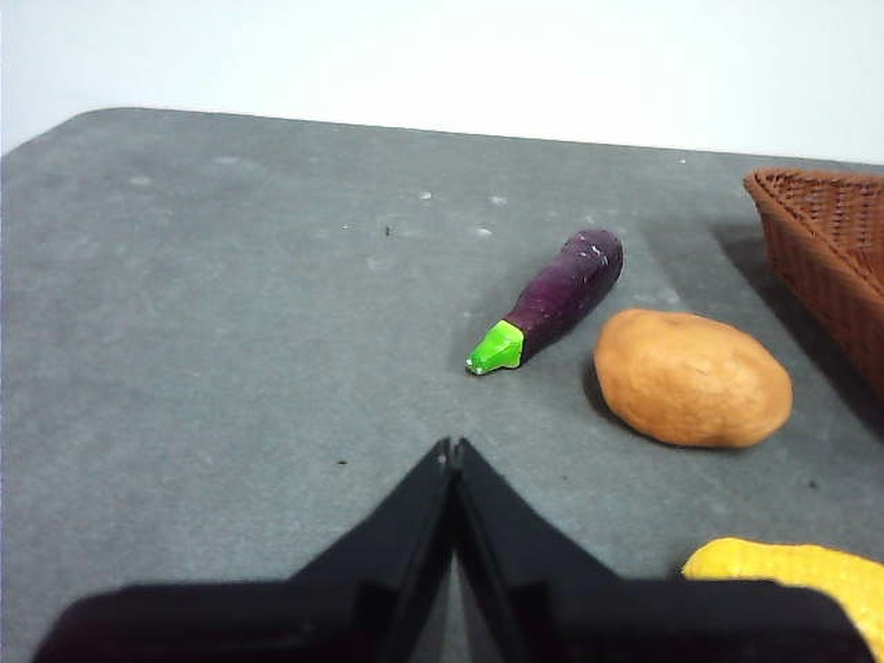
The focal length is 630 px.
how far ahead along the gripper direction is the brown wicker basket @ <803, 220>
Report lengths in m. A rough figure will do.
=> 0.29 m.
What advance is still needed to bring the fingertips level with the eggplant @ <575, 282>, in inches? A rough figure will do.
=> 10 in ahead.
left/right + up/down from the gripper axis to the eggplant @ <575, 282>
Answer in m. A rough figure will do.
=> Go 0.07 m right and 0.03 m down.
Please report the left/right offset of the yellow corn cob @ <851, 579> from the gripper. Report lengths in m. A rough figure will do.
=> Close to 0.13 m right.
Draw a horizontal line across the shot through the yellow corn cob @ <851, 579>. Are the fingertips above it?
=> Yes.
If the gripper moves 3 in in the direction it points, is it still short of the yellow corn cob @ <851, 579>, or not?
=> no
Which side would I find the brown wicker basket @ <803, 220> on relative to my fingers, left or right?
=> I'm going with right.
